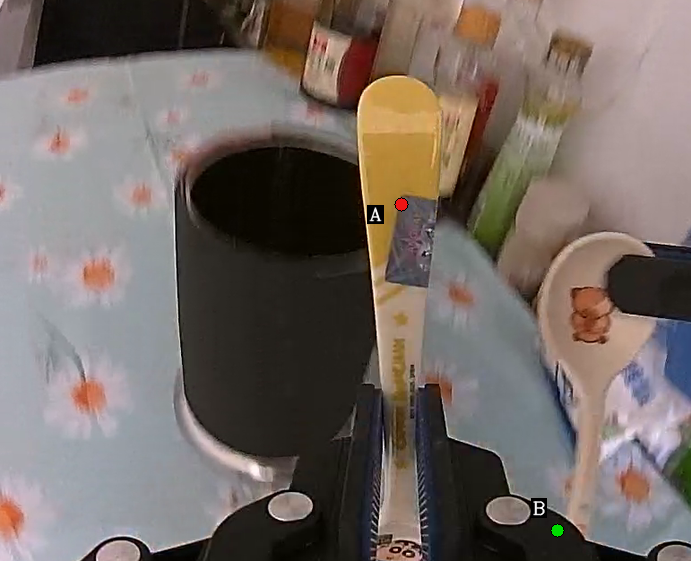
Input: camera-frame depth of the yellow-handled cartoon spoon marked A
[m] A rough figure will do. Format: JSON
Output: {"value_m": 0.08}
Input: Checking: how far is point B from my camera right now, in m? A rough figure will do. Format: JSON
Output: {"value_m": 0.07}
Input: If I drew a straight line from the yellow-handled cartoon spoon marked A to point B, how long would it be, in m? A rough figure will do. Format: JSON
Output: {"value_m": 0.05}
